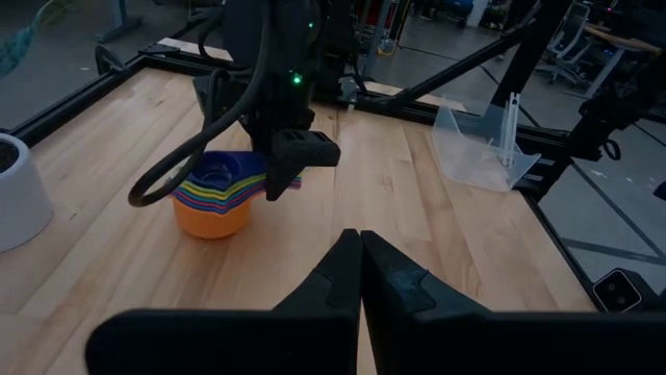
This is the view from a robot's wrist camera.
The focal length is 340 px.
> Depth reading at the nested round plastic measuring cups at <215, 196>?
33.3cm
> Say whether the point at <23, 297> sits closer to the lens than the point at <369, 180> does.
yep
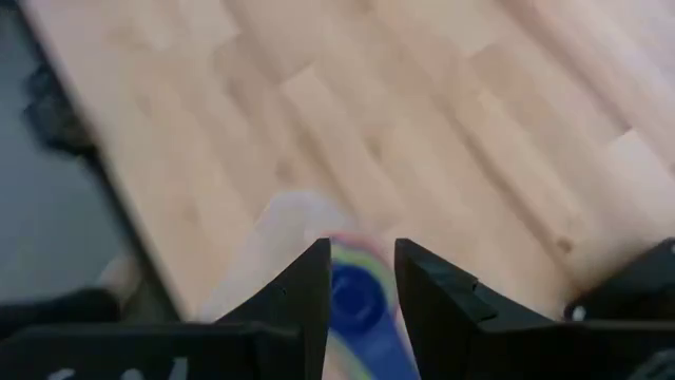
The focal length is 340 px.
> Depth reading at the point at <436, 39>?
36.1cm
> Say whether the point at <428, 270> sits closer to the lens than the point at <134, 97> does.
yep
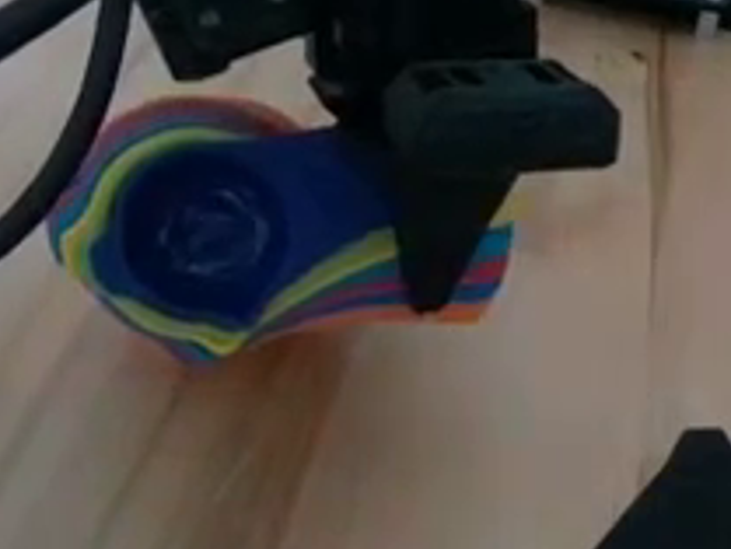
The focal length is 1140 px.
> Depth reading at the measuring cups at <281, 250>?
36.9cm
